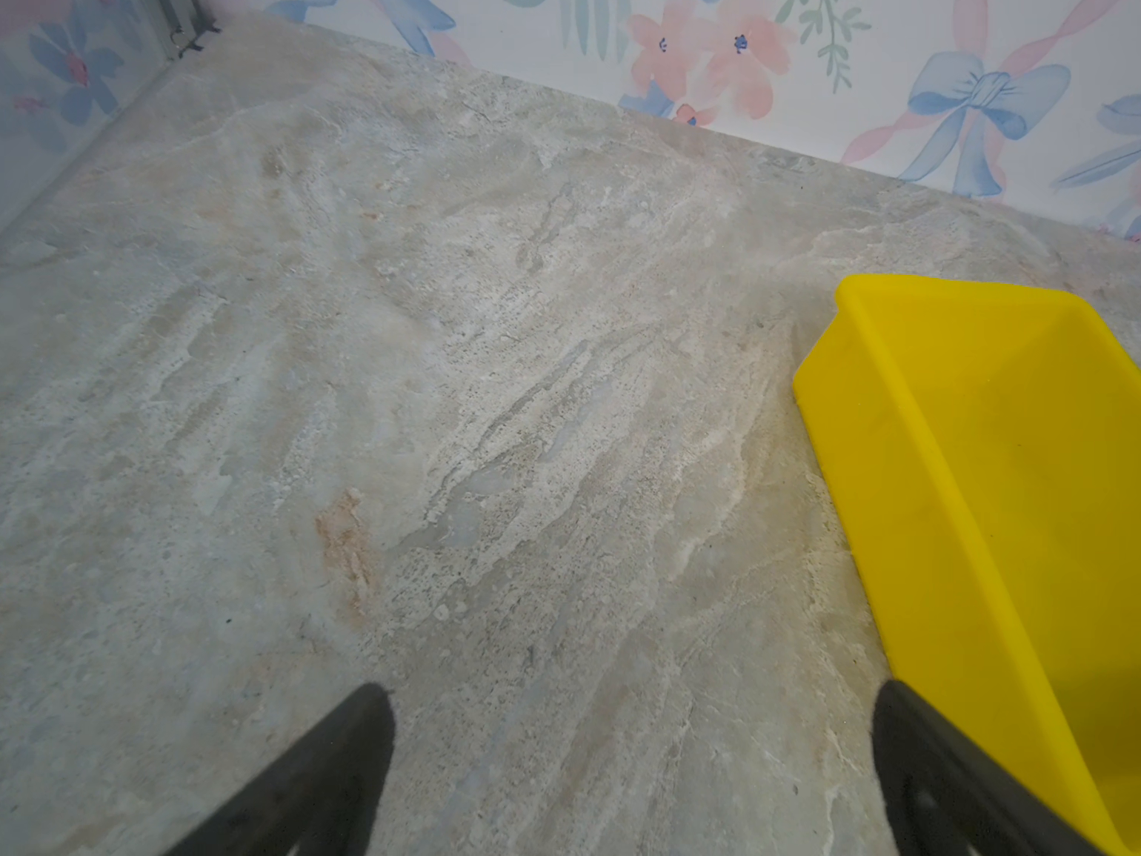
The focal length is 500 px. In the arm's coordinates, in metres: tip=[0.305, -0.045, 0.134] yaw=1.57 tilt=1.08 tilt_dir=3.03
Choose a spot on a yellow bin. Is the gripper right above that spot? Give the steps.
Yellow bin: pixel (1096, 616)
Going straight down, the gripper lands at: (564, 750)
Error right in the image ~ 0.292 m
Error up in the image ~ 0.060 m
Image right, in the arm's axes = (cos(yaw), sin(yaw)) = (cos(1.57), sin(1.57)) = (0.001, 1.000)
Image up, in the arm's axes = (-sin(yaw), cos(yaw)) = (-1.000, 0.001)
Move = error right * image right + error up * image up = 0.292 * (0.001, 1.000) + 0.060 * (-1.000, 0.001) = (-0.060, 0.292) m
Target = tip + move = (0.305, -0.045) + (-0.060, 0.292) = (0.245, 0.247) m
Distance to move = sqrt((-0.060)**2 + 0.292**2) = 0.298 m
Lined up (within 0.02 m)? 0.298 >= 0.02, so no
